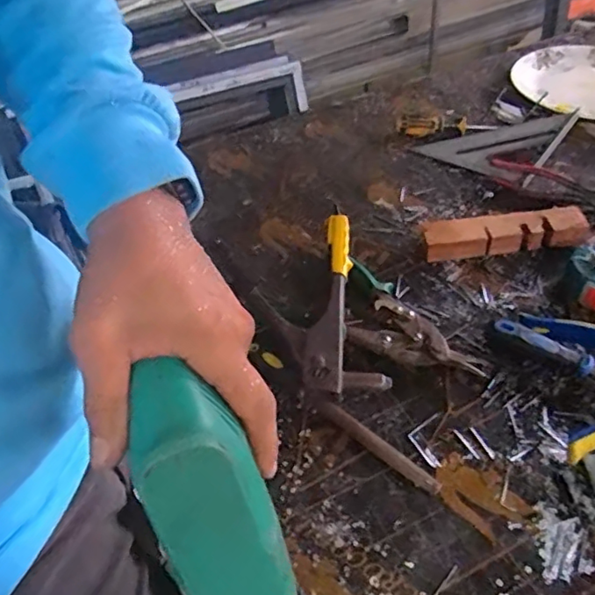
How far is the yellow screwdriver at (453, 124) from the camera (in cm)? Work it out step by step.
Opposite edges: (396, 126), (497, 126)
Physical span across the view: about 15.7 cm
Apparent span = 497 - 396 = 101 px
Focal length: about 570 px
Depth = focal length * physical span / apparent span = 570 * 15.7 / 101 = 88.6 cm
